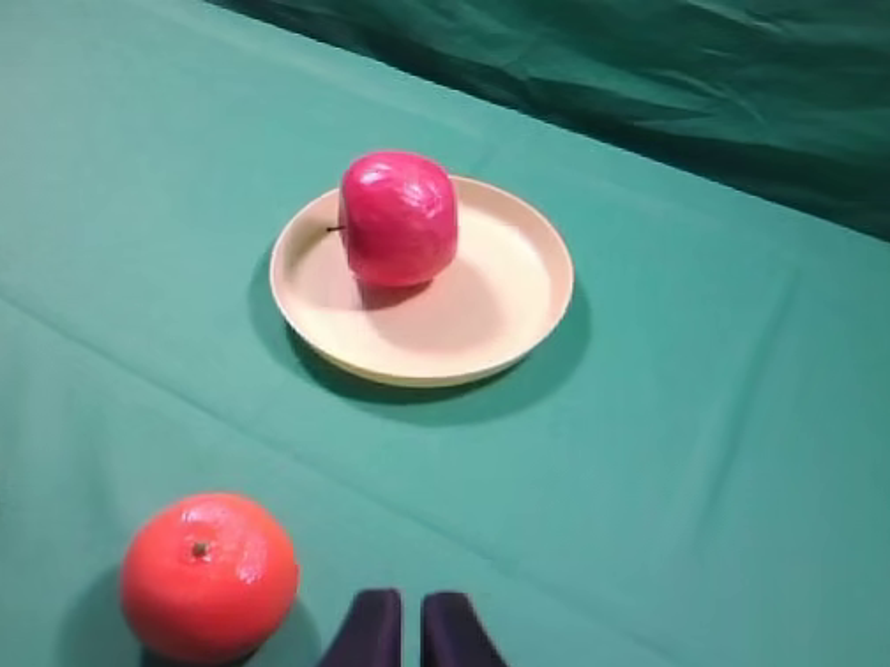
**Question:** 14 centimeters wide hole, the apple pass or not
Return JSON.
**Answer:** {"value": true}

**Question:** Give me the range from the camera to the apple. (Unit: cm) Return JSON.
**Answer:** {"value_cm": 48.3}

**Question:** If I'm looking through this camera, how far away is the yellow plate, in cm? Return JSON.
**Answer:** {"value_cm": 54.1}

